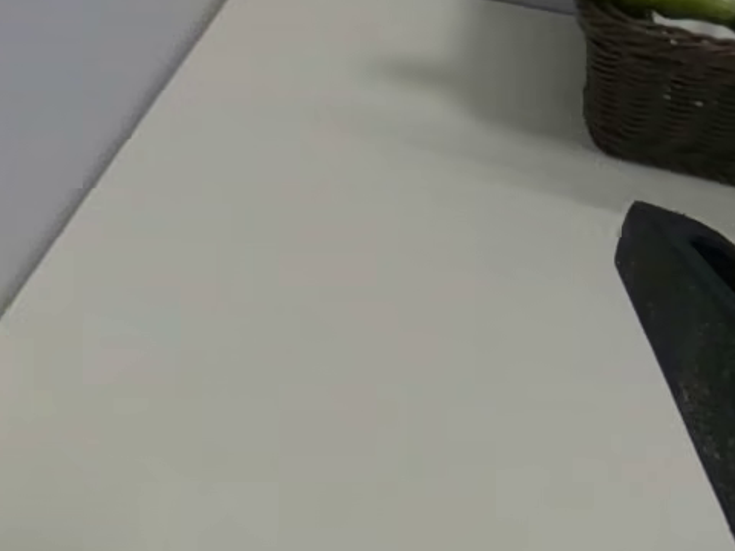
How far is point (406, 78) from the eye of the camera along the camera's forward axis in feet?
2.10

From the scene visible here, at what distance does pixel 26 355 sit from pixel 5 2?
0.520 ft

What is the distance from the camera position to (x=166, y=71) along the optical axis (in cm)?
60.9

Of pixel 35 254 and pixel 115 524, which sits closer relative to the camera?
pixel 115 524

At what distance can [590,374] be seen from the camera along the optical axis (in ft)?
1.56

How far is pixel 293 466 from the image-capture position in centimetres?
41.3

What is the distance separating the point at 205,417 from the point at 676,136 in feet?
1.00

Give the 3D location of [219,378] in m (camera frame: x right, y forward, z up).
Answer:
(-0.067, 0.441, -0.046)

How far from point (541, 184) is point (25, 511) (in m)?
0.34

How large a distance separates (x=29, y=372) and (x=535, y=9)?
1.514 feet

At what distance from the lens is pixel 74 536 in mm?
373

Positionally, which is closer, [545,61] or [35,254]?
[35,254]

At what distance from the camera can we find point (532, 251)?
20.94 inches

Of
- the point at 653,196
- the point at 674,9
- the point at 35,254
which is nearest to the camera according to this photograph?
the point at 35,254

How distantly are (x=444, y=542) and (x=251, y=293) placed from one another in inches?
6.02

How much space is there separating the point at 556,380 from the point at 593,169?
0.548ft

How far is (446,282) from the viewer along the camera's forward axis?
50.6 cm

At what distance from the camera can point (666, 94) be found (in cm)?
54.4

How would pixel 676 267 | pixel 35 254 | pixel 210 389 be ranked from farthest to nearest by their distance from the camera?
pixel 35 254
pixel 210 389
pixel 676 267

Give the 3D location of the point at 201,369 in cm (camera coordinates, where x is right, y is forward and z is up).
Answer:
(-7.6, 44.4, -4.3)

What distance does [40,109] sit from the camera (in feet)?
1.44

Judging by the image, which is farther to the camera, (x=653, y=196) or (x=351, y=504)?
(x=653, y=196)

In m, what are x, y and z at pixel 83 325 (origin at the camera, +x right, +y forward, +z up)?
(-0.134, 0.452, -0.024)
